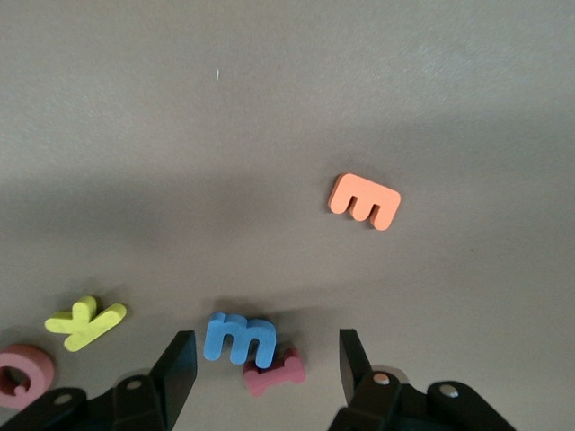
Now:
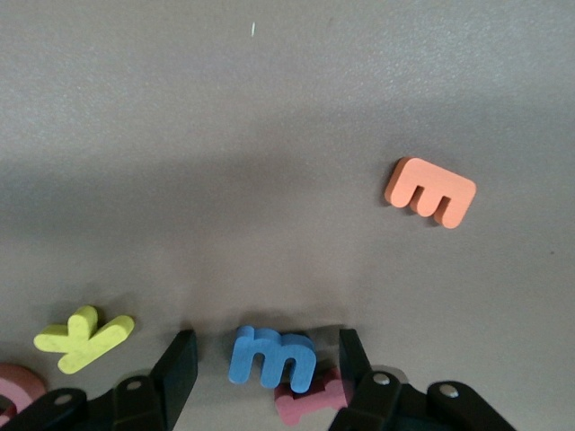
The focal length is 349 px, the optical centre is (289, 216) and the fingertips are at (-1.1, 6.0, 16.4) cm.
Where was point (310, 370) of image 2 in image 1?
[271, 349]
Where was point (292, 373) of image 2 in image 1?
[256, 352]
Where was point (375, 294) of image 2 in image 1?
[324, 285]
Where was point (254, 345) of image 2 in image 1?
[224, 327]
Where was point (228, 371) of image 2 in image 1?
[203, 349]
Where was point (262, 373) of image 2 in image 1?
[232, 351]
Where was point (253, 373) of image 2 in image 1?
[224, 351]
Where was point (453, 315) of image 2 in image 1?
[391, 303]
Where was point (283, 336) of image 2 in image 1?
[249, 320]
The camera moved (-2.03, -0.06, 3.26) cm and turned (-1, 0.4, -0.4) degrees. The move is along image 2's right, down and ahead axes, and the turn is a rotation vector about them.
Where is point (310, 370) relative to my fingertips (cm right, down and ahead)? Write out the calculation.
Match in image 1: (271, 349)
Lens distortion: small
Without the rotation = (271, 349) rotated by (1, -0.4, 0.4) degrees = (268, 342)
Parallax in x = 268 - 310 = -42 px
Pixels from centre = 268 - 289 = -21 px
Depth = (focal length * move right - pixels from centre * move ahead) / parallax = (349 * (-2.03) - (-21) * 3.26) / (-42) = (-708.47 - (-68.46)) / (-42) = -640.01 / (-42) = 15.2 cm
Right of the camera = (x - centre x) * depth / focal length = (310 - 289) * 15.2 / 349 = 0.9 cm
Down from the camera = (y - centre y) * depth / focal length = (370 - 216) * 15.2 / 349 = 6.7 cm
Offset = (right, down, depth) - fingertips = (0.9, 6.7, 15.2) - (-1.1, 6.0, 16.4) = (2.0, 0.7, -1.2) cm
Between the fingers? yes
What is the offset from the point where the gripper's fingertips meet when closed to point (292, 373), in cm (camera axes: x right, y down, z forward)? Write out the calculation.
Match in image 1: (256, 352)
Lens distortion: small
Without the rotation = (256, 352) rotated by (1, -0.4, 0.4) degrees = (253, 345)
Parallax in x = 253 - 292 = -39 px
Pixels from centre = 253 - 289 = -36 px
Depth = (focal length * move right - pixels from centre * move ahead) / parallax = (349 * (-2.03) - (-36) * 3.26) / (-39) = (-708.47 - (-117.36)) / (-39) = -591.11 / (-39) = 15.2 cm
Right of the camera = (x - centre x) * depth / focal length = (292 - 289) * 15.2 / 349 = 0.1 cm
Down from the camera = (y - centre y) * depth / focal length = (373 - 216) * 15.2 / 349 = 6.8 cm
Offset = (right, down, depth) - fingertips = (0.1, 6.8, 15.2) - (-1.1, 6.0, 16.4) = (1.2, 0.8, -1.2) cm
Between the fingers? yes
